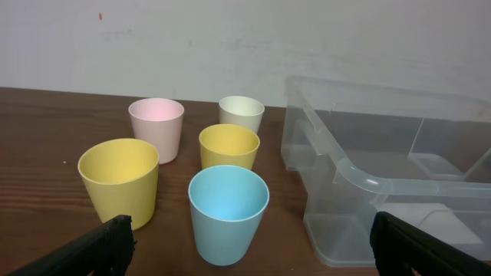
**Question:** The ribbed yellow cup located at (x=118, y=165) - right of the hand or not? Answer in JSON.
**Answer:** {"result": false}

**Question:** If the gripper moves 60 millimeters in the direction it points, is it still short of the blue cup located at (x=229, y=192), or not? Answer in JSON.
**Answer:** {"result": true}

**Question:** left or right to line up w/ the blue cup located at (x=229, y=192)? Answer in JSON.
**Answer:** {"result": "left"}

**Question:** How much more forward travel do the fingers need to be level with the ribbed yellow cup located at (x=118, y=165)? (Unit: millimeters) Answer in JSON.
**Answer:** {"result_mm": 176}

